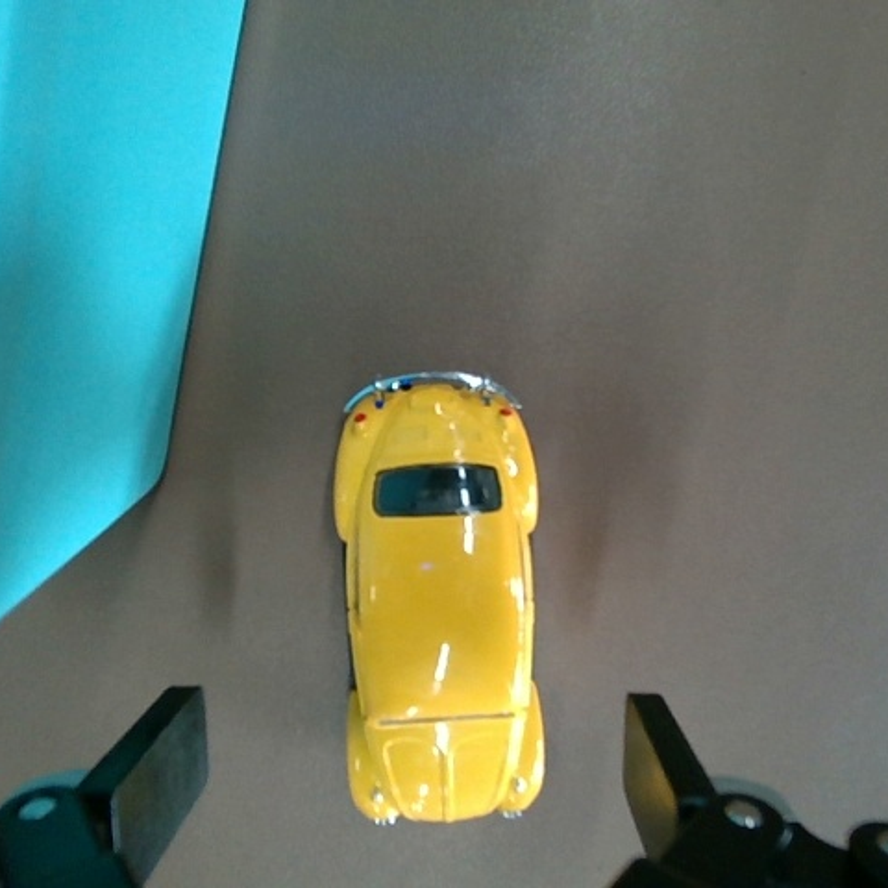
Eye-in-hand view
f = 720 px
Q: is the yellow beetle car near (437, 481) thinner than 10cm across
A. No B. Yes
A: B
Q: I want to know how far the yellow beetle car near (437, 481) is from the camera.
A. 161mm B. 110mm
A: A
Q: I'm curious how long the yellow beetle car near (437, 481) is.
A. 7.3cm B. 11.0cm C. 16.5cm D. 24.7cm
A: B
